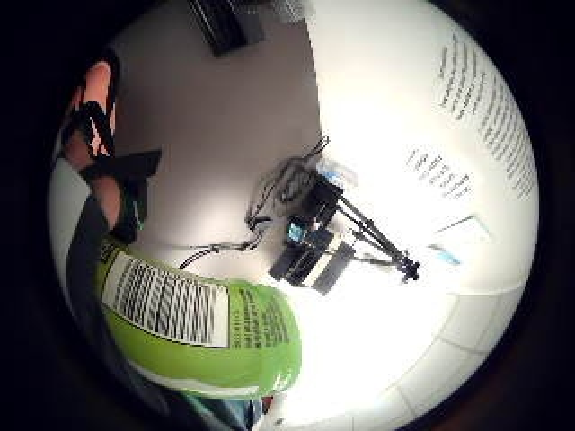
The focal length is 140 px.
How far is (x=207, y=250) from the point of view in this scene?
320 mm

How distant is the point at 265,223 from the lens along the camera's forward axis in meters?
0.461
